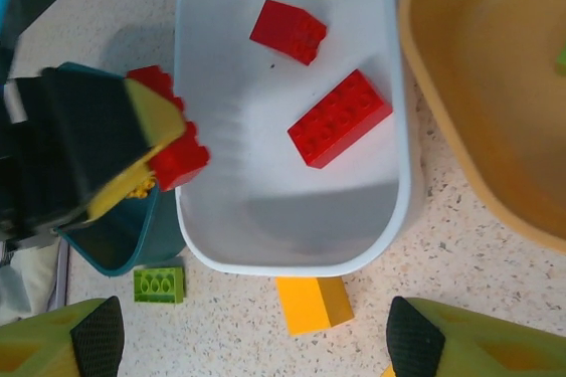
**Would the small green lego located at x=161, y=286 have to move rightward in the image to sit directly above or below the red lego located at x=353, y=108?**
yes

**Suppose the small green lego located at x=161, y=286 and the red lego located at x=353, y=108 trade spots. Would the small green lego located at x=161, y=286 then be the one farther left in the image?**
no

**If this photo were flipped upside down, would the red lego located at x=353, y=108 appear above the small green lego located at x=161, y=286?**
no

**With y measured upward from the image's bottom edge, is the y of the red lego located at x=353, y=108 greater than the y of the small green lego located at x=161, y=286?**
yes

